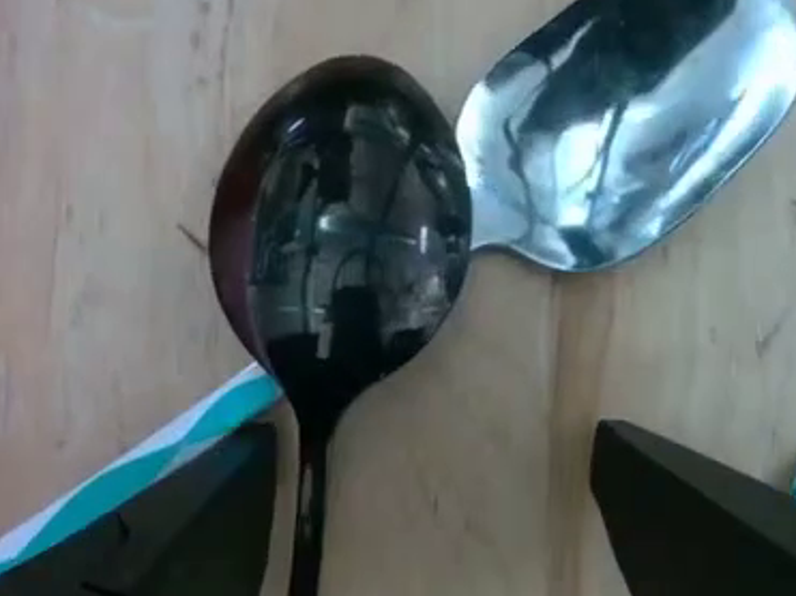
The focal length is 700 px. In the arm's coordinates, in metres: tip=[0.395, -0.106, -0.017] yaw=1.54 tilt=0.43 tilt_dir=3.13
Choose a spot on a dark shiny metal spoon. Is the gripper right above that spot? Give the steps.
Dark shiny metal spoon: at (333, 251)
Where the gripper would land: (430, 443)
Offset right in the image ≈ -0.014 m
Offset up in the image ≈ 0.026 m
Image right, in the arm's axes = (cos(yaw), sin(yaw)) = (cos(1.54), sin(1.54)) = (0.031, 1.000)
Image up, in the arm's axes = (-sin(yaw), cos(yaw)) = (-1.000, 0.031)
Move = offset right · image right + offset up · image up = -0.014 · (0.031, 1.000) + 0.026 · (-1.000, 0.031) = (-0.026, -0.013) m
Target = tip + move = (0.395, -0.106) + (-0.026, -0.013) = (0.369, -0.119) m
Length of the move = √((-0.026)² + (-0.013)²) = 0.029 m
Lined up (within 0.02 m)? 0.029 ≥ 0.02, so no
